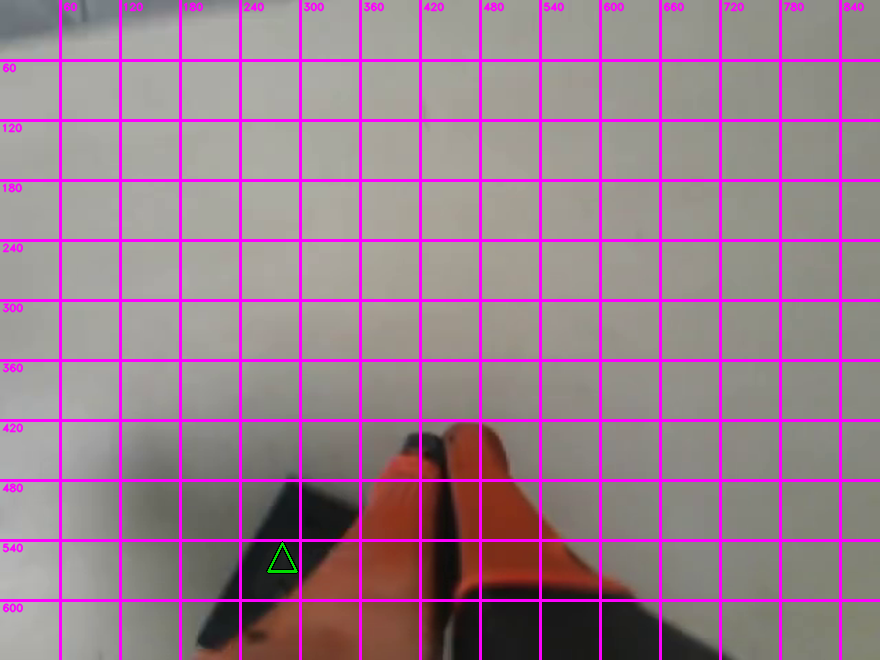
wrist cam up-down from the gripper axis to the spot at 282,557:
down 145 mm
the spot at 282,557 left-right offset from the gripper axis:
left 72 mm
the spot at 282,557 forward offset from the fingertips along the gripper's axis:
152 mm
